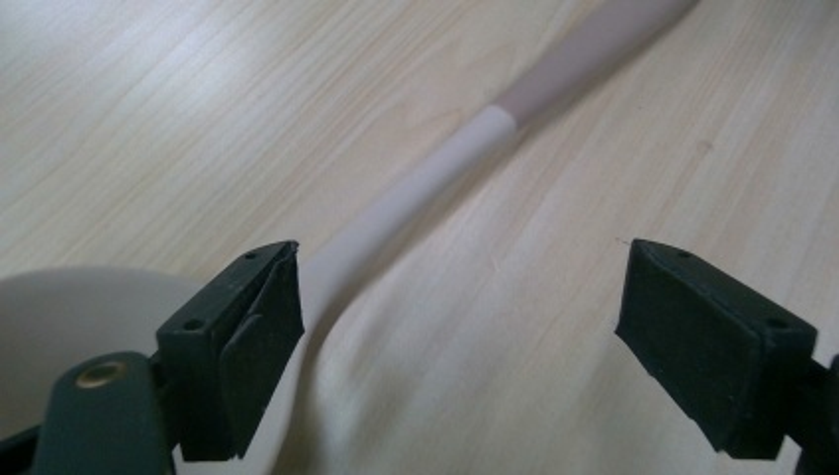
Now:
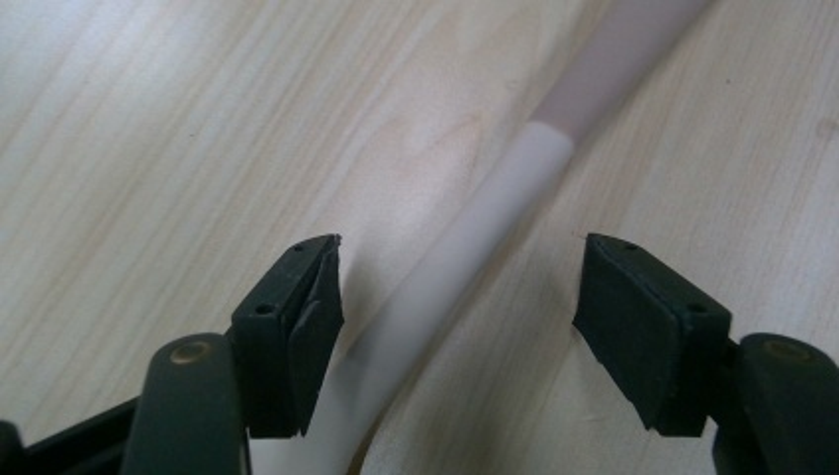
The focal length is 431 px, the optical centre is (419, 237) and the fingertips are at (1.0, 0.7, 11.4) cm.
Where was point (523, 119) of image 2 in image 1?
[486, 106]
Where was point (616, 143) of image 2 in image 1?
[552, 133]
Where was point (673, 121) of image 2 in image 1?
[597, 127]
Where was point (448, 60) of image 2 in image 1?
[446, 71]
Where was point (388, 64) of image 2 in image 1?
[405, 69]
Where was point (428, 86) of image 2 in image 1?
[429, 85]
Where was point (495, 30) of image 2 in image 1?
[483, 55]
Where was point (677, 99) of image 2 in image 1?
[602, 114]
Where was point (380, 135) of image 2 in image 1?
[391, 111]
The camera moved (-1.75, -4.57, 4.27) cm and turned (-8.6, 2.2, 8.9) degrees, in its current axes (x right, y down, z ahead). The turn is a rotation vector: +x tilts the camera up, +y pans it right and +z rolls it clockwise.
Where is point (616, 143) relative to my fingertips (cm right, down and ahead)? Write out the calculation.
In image 1: (552, 133)
Lens distortion: small
Corrected for the turn = (552, 133) rotated by (8.6, -2.2, -8.9) degrees = (517, 44)
Disparity in x = 517 - 616 = -99 px
Pixels from centre = 517 - 419 = 98 px
Depth = (focal length * move right - pixels from centre * move ahead) / disparity = (431 * (-1.75) - 98 * 4.27) / (-99) = (-754.25 - 418.46) / (-99) = -1172.71 / (-99) = 11.8 cm
Right of the camera = (x - centre x) * depth / focal length = (616 - 419) * 11.8 / 431 = 5.4 cm
Down from the camera = (y - centre y) * depth / focal length = (143 - 237) * 11.8 / 431 = -2.6 cm
Offset = (right, down, depth) - fingertips = (5.4, -2.6, 11.8) - (1.0, 0.7, 11.4) = (4.4, -3.3, 0.4) cm
Would closing now pinch that exact spot? no
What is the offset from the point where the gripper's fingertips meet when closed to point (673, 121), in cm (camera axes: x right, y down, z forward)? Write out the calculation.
In image 1: (597, 127)
Lens distortion: small
Corrected for the turn = (597, 127) rotated by (8.6, -2.2, -8.9) degrees = (562, 31)
Disparity in x = 562 - 673 = -111 px
Pixels from centre = 562 - 419 = 143 px
Depth = (focal length * move right - pixels from centre * move ahead) / disparity = (431 * (-1.75) - 143 * 4.27) / (-111) = (-754.25 - 610.61) / (-111) = -1364.86 / (-111) = 12.3 cm
Right of the camera = (x - centre x) * depth / focal length = (673 - 419) * 12.3 / 431 = 7.2 cm
Down from the camera = (y - centre y) * depth / focal length = (121 - 237) * 12.3 / 431 = -3.3 cm
Offset = (right, down, depth) - fingertips = (7.2, -3.3, 12.3) - (1.0, 0.7, 11.4) = (6.2, -4.0, 0.9) cm
Would closing now pinch that exact spot? no
